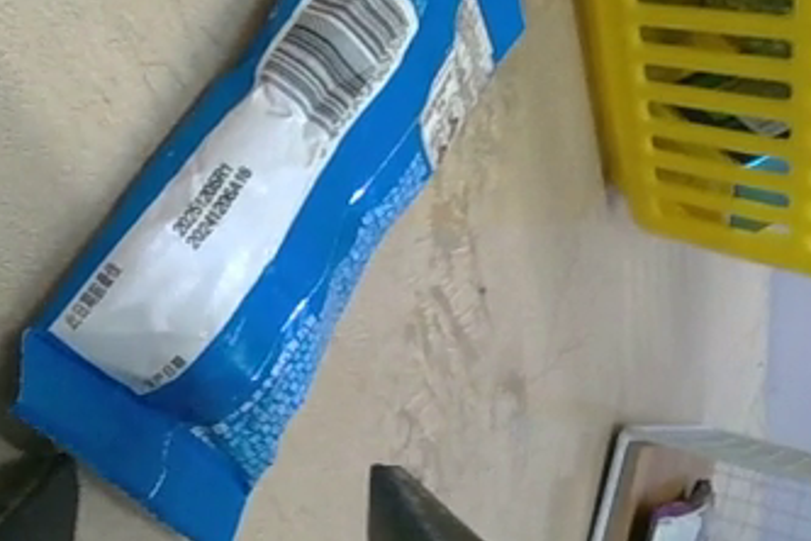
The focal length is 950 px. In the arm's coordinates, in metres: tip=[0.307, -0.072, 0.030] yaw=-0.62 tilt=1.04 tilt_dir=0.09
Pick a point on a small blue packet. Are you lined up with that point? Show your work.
Small blue packet: at (169, 359)
Spot straight below the gripper: (152, 465)
Error right in the picture ≈ -0.001 m
Error up in the picture ≈ 0.019 m
Picture right, in the arm's axes = (cos(yaw), sin(yaw)) = (cos(-0.62), sin(-0.62)) = (0.814, -0.581)
Picture up, in the arm's axes = (-sin(yaw), cos(yaw)) = (0.581, 0.814)
Move = error right × picture right + error up × picture up = -0.001 × (0.814, -0.581) + 0.019 × (0.581, 0.814) = (0.010, 0.016) m
Goal = tip + move = (0.307, -0.072) + (0.010, 0.016) = (0.317, -0.056) m
Length of the move = √(0.010² + 0.016²) = 0.019 m
Lined up (within 0.02 m)? 0.019 < 0.02, so yes
